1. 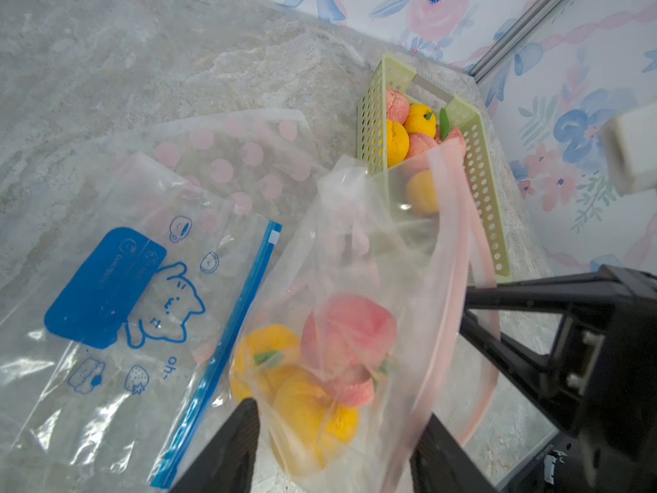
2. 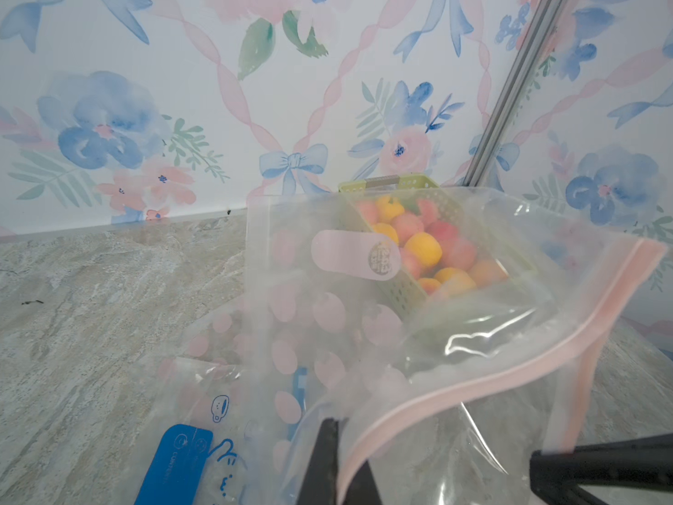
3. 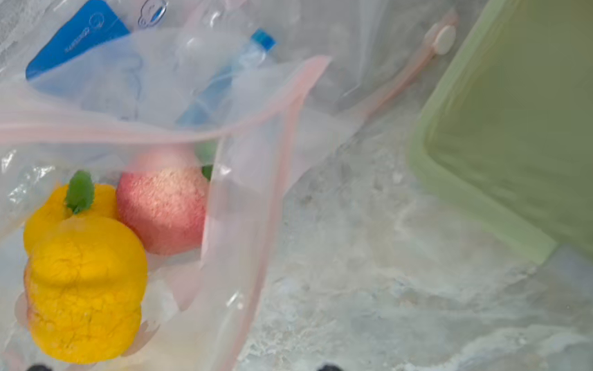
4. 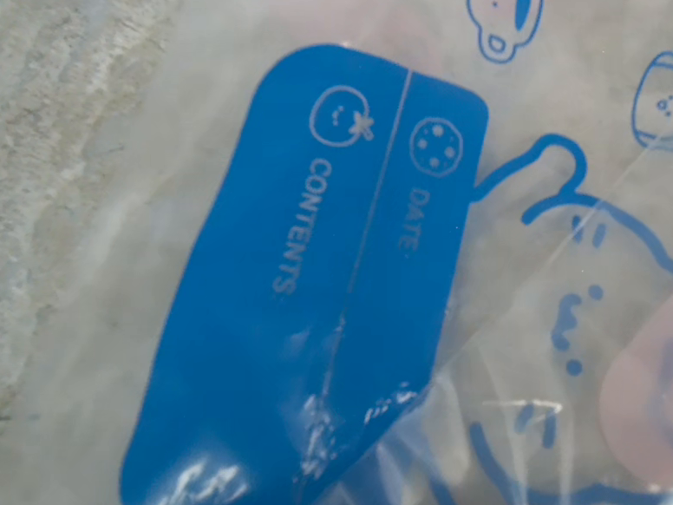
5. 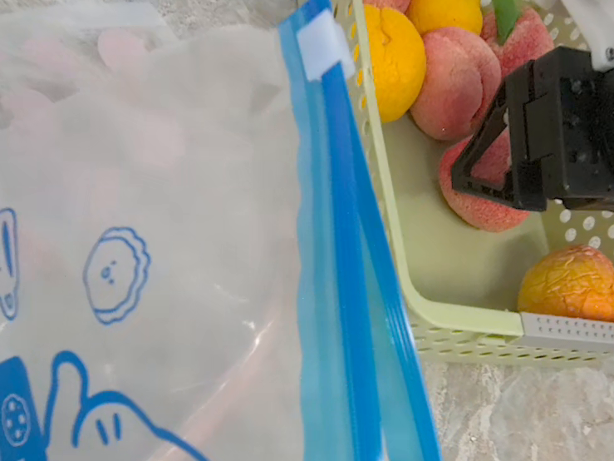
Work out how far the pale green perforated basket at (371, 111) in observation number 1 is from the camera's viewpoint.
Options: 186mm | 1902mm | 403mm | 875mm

403mm

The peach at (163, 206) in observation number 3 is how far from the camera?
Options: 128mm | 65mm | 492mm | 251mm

251mm

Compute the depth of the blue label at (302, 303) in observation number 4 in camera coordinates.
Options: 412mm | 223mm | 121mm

121mm

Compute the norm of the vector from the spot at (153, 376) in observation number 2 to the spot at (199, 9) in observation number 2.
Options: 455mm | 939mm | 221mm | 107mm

455mm

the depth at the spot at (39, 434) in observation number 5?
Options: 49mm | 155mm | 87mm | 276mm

155mm

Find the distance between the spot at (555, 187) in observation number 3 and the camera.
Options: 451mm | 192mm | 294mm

294mm

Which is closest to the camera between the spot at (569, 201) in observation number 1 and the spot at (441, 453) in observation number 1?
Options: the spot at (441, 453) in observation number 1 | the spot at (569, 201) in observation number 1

the spot at (441, 453) in observation number 1

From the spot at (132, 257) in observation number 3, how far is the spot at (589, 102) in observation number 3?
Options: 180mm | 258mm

258mm

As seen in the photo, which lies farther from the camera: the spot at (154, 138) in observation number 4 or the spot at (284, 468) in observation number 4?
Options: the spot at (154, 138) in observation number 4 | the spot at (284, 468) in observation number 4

the spot at (154, 138) in observation number 4

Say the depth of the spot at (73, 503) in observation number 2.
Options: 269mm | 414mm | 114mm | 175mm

269mm

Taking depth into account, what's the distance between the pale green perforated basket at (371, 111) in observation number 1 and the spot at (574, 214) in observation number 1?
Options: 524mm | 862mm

524mm

